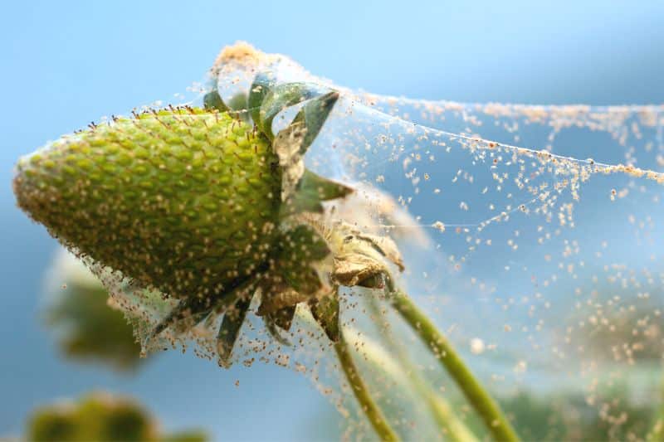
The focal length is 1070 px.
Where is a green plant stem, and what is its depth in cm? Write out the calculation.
Location: (363, 393)
Edge pixels: (336, 342), (388, 440)
Size in pixels = √((388 - 336)² + (440 - 342)²) = 111 px
Actual size ≈ 1.0 cm
Distance = focal length · actual size / size in pixels = 1070 · 1.0 / 111 = 9.6 cm
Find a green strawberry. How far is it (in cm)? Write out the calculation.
Location: (195, 203)
Edge pixels: (16, 188), (347, 193)
Size in pixels = √((347 - 16)² + (193 - 188)²) = 331 px
Actual size ≈ 2.6 cm
Distance = focal length · actual size / size in pixels = 1070 · 2.6 / 331 = 8.4 cm
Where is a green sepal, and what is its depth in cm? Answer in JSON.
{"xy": [287, 100], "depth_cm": 8.9}
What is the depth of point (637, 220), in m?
0.095
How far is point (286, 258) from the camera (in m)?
0.087
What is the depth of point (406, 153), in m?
0.093
